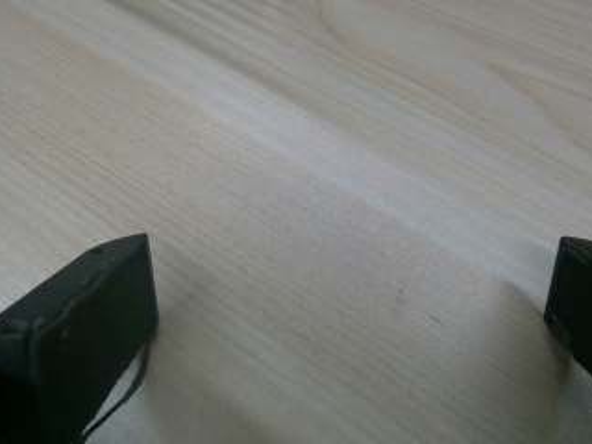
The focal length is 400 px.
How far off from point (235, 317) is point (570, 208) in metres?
0.098

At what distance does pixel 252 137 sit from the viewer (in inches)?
4.94

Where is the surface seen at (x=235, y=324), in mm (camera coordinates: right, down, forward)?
(-15, 25, 100)

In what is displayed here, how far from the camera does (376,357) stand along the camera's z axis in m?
0.095

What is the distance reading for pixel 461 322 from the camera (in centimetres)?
9.8

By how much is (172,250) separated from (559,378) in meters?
0.101

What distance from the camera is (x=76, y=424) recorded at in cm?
6.3

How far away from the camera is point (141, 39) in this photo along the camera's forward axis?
147mm

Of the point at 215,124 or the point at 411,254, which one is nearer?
the point at 411,254

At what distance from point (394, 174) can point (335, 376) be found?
59mm

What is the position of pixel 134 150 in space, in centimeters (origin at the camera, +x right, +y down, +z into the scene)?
(-4.9, -2.2, 12.5)

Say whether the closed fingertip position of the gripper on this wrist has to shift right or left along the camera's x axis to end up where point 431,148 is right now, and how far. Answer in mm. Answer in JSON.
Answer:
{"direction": "right", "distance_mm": 28}

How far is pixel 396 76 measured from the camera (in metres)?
0.135

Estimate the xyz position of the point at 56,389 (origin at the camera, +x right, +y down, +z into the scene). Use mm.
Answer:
(-34, 24, 58)

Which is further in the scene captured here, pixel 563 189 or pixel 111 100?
pixel 111 100

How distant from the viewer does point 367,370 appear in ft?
0.309

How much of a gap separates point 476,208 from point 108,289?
0.310 ft

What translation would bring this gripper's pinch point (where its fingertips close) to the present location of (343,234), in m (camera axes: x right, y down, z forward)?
(-0.001, -0.003, -0.002)

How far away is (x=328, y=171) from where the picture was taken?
0.390 ft

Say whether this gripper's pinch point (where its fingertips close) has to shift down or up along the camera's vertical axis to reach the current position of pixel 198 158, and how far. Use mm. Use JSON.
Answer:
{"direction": "up", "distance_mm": 26}

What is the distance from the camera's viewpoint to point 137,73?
0.139 metres

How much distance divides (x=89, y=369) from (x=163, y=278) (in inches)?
1.67

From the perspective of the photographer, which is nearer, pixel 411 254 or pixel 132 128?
pixel 411 254

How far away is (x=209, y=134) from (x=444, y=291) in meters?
0.083

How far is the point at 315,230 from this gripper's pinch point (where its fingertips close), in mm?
9
